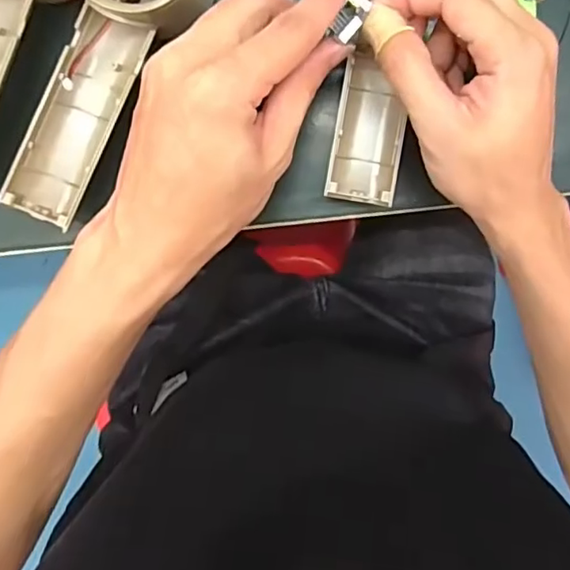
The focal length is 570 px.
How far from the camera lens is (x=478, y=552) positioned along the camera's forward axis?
0.302 m

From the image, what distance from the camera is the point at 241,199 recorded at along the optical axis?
23.3cm

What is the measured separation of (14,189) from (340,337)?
273mm

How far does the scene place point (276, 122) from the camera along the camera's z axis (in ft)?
0.769

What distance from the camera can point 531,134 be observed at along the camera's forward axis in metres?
0.222

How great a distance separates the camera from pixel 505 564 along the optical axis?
297 millimetres

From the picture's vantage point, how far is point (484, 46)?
210 mm

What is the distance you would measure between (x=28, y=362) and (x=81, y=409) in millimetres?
33

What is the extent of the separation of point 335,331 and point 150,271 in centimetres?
27.0

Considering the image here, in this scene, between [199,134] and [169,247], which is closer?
[199,134]

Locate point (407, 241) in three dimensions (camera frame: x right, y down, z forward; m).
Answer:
(0.111, -0.042, 0.500)

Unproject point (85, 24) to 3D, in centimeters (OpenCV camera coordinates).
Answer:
(-9.1, -12.3, 26.6)

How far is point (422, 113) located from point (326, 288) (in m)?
0.294

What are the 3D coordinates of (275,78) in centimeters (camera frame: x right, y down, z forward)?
(-0.3, -8.0, 21.4)

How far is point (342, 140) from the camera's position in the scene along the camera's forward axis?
27.5cm

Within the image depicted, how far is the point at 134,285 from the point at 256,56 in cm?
10.5

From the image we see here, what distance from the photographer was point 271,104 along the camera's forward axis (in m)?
0.234

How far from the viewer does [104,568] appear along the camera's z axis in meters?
0.278

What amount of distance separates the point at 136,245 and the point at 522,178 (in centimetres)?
16.4
